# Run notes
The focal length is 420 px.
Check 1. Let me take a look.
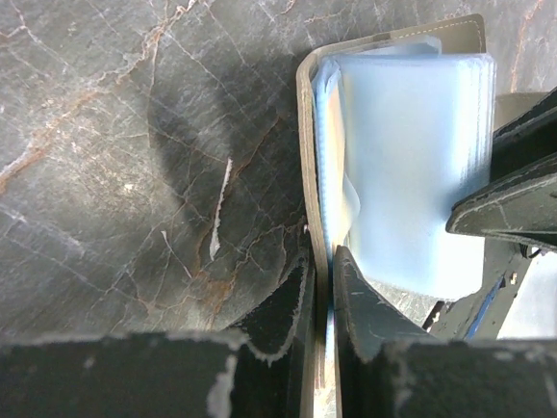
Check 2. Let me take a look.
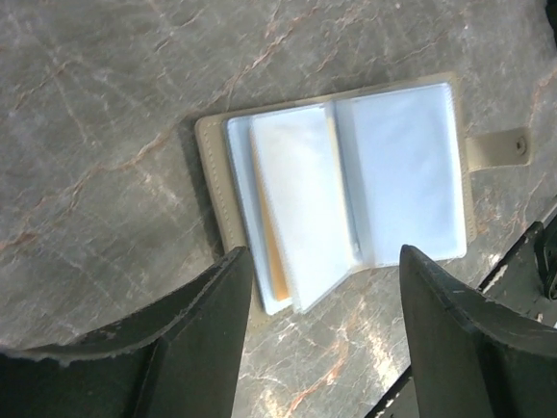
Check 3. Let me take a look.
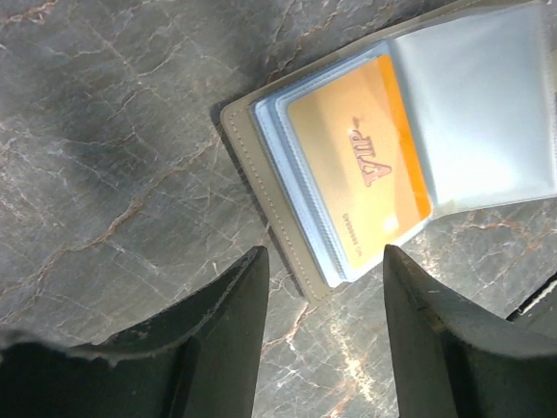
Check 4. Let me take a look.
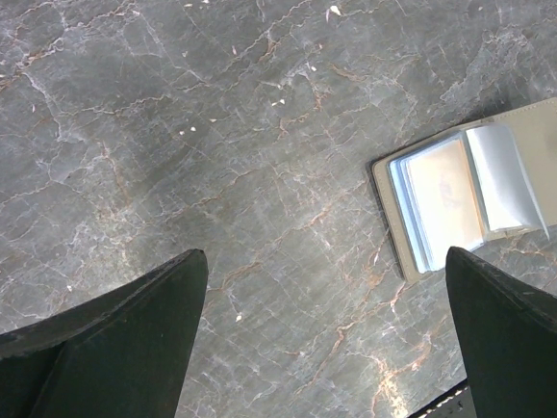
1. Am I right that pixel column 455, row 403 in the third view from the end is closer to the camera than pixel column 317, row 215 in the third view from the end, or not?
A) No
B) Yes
B
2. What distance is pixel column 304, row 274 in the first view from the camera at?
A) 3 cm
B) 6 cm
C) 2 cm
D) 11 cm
D
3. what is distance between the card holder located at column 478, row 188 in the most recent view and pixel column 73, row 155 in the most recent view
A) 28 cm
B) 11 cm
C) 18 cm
A
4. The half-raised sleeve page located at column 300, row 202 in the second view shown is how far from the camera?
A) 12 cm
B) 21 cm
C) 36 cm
B
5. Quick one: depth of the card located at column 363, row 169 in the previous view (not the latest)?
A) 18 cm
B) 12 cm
A
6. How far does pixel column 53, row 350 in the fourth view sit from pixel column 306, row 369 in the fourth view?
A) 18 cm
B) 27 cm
B
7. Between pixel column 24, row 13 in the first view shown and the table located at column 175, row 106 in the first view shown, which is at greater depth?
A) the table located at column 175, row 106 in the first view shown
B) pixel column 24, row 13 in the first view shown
A
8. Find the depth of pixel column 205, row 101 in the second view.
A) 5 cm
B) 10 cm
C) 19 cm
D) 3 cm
C
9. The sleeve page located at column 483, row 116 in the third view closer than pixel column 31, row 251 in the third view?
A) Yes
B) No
B
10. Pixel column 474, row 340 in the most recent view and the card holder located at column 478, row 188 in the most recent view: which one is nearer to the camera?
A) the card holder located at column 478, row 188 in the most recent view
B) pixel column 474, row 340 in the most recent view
B
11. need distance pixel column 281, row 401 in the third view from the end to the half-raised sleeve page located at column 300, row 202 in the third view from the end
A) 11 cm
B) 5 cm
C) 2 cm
A
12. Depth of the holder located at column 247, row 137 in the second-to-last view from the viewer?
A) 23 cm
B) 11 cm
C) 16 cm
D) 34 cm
C
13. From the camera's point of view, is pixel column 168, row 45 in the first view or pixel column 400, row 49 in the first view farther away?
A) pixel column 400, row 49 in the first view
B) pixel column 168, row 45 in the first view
A
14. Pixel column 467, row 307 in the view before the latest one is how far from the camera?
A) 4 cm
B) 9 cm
B
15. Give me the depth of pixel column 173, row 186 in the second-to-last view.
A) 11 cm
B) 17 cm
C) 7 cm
B
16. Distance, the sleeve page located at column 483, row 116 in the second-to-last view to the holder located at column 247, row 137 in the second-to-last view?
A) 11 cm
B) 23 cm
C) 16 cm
A
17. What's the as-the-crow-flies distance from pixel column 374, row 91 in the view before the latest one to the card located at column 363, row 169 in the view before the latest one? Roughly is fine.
3 cm
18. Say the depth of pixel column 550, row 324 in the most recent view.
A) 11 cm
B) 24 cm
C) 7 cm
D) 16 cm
C
